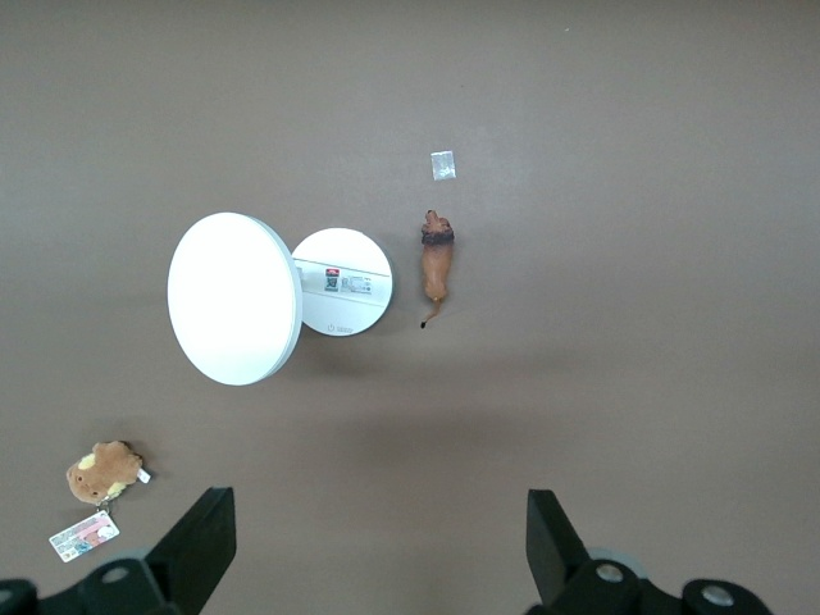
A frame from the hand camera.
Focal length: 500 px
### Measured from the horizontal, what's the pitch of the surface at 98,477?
18 deg.

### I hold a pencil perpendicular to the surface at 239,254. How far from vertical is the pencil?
22 deg.

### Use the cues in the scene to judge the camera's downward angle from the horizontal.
83 deg.

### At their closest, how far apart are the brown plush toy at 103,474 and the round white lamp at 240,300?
0.251 m.

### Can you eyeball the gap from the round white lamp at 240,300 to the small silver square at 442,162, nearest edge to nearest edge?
0.099 m.

